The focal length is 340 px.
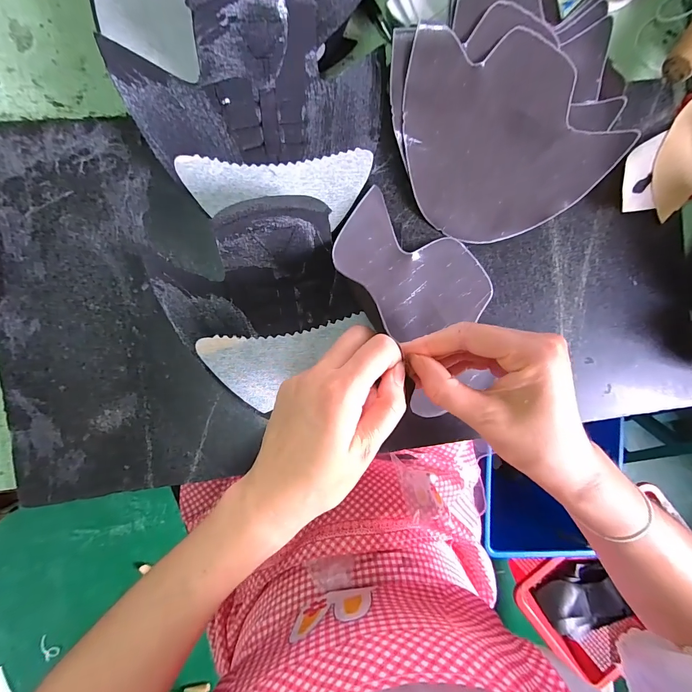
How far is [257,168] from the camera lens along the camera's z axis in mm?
271

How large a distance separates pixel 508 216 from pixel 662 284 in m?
0.168

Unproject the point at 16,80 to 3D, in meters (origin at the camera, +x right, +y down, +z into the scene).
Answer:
(-0.276, -0.223, 0.284)

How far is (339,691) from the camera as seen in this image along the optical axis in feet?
0.577

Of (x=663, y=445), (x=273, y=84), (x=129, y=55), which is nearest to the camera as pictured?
(x=129, y=55)

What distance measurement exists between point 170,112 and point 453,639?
39.6 centimetres

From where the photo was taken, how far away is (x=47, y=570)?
1081 mm

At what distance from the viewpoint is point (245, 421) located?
11.12 inches

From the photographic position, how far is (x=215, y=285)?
0.878 ft

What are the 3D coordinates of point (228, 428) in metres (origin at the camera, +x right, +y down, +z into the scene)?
(-0.098, 0.069, 0.281)

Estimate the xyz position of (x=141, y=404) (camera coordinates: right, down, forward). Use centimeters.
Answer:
(-16.4, 4.7, 27.2)

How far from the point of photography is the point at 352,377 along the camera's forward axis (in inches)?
7.54

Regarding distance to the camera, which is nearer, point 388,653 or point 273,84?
point 388,653

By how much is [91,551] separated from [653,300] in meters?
1.457

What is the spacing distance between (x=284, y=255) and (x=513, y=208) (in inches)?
7.75

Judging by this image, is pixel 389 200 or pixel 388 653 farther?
pixel 389 200

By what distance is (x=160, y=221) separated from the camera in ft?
0.889

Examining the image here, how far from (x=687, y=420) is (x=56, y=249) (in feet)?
5.498

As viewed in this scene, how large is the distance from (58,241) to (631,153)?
481 millimetres

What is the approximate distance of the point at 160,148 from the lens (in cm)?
25.4

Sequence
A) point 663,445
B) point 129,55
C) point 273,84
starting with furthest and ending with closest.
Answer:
point 663,445 > point 273,84 > point 129,55

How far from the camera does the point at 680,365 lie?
1.044 ft

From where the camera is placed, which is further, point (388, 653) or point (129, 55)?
point (129, 55)
